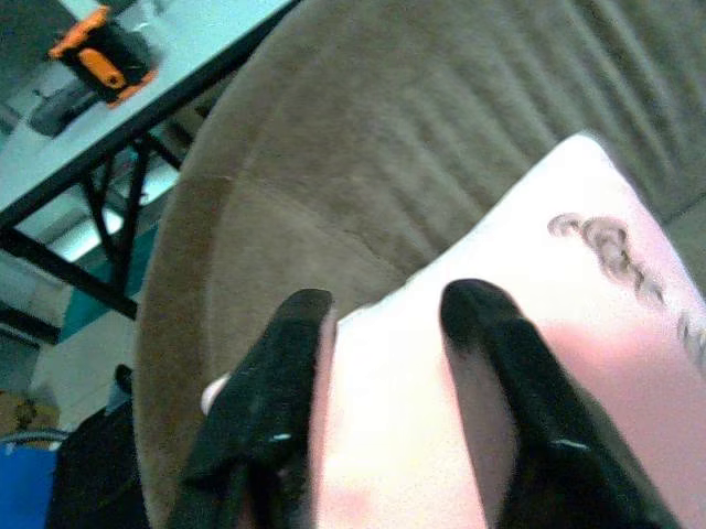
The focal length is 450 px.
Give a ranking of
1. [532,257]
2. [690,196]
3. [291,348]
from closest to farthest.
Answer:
[291,348] → [532,257] → [690,196]

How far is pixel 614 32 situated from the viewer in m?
0.393

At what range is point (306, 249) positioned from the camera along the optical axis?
368mm

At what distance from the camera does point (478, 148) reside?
40.4cm

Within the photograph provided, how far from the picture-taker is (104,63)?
21.47 inches

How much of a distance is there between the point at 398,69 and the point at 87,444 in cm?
94.3

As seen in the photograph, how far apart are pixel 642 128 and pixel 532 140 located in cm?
11.3

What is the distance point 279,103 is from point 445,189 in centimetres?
16.1

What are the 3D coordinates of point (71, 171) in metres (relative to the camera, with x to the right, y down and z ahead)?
(-0.367, -0.121, 0.577)

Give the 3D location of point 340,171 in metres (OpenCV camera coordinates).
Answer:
(-0.013, -0.079, 0.379)

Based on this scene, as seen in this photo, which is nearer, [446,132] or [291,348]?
[291,348]

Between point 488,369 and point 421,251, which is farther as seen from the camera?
point 421,251

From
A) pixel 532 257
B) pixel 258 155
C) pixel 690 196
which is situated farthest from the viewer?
pixel 690 196

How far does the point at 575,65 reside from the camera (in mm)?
398

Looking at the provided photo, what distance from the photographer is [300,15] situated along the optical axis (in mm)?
389

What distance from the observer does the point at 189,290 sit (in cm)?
35.1

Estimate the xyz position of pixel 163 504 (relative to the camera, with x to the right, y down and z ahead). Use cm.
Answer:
(-12.7, 15.9, 29.6)

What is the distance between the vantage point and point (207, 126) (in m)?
0.401

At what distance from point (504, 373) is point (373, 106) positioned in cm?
34.9

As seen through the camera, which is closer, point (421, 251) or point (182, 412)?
point (182, 412)

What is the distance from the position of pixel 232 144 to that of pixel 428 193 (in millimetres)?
174

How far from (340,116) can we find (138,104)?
0.317 metres

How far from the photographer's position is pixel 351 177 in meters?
0.381
